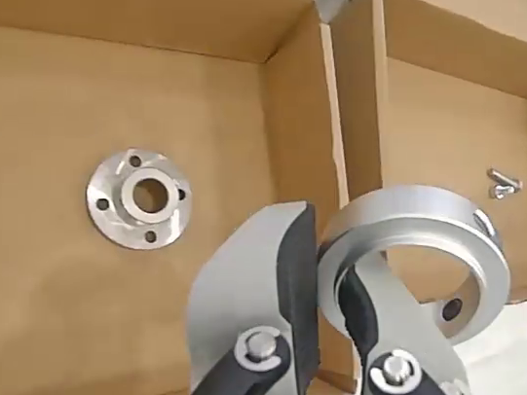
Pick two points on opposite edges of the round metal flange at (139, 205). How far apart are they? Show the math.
Actual size ≈ 5.5 cm
Edges: (139, 150), (139, 249)
Apparent size = 249 - 150 = 99 px
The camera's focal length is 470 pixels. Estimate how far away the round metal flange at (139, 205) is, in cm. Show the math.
Depth = focal length × actual size / apparent size = 470 × 5.5 / 99 = 26.1 cm
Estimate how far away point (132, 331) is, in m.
0.255
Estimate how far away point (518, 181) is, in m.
0.456
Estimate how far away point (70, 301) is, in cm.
23.7
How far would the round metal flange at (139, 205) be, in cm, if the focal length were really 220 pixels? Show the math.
Depth = focal length × actual size / apparent size = 220 × 5.5 / 99 = 12.2 cm
